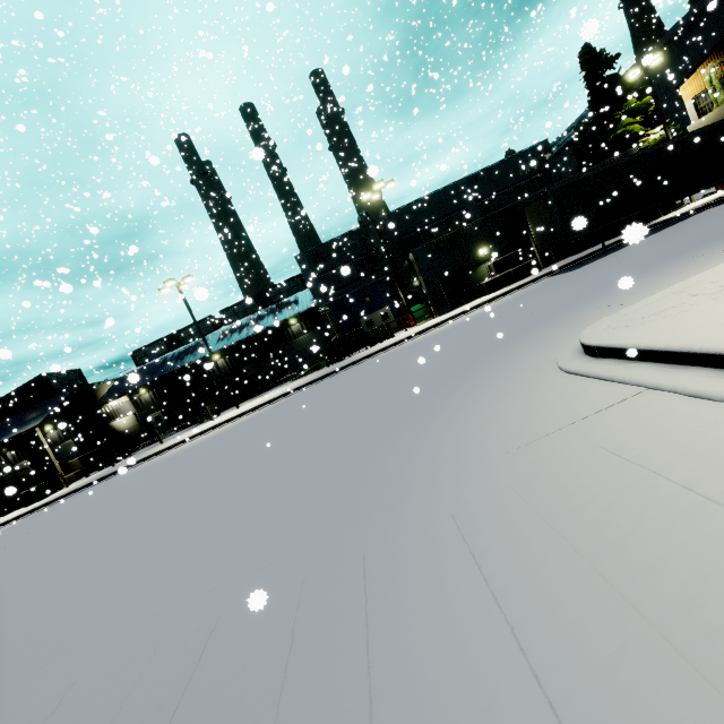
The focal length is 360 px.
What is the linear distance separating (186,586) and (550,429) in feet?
14.2

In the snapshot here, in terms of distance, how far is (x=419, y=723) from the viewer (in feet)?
5.51

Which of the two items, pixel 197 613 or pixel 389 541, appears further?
pixel 197 613

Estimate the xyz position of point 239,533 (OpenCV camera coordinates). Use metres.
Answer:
(-1.63, 2.28, 4.82)

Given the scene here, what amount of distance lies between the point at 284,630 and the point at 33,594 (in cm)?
657

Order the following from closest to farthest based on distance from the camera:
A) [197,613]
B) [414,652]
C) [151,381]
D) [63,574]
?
[414,652] < [197,613] < [63,574] < [151,381]

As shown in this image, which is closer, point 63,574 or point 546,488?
point 546,488

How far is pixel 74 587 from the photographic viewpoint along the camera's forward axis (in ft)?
18.5

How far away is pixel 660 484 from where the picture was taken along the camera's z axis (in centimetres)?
242

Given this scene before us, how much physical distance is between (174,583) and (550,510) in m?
4.18

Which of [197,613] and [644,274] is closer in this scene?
[197,613]

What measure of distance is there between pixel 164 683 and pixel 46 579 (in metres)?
6.24

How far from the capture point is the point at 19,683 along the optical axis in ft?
11.8

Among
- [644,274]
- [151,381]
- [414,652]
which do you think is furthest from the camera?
[151,381]

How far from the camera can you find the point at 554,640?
1.76m

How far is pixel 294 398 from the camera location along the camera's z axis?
18438 millimetres

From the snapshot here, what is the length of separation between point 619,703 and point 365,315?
3263cm

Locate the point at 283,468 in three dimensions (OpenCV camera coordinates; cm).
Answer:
(-149, 202, 685)

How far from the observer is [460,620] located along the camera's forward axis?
6.87 feet

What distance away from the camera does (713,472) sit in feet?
7.61

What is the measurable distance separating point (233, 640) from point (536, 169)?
3954 cm

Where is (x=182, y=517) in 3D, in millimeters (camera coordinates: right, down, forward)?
(-3330, 2889, 6723)

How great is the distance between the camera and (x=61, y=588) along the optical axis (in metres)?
5.86
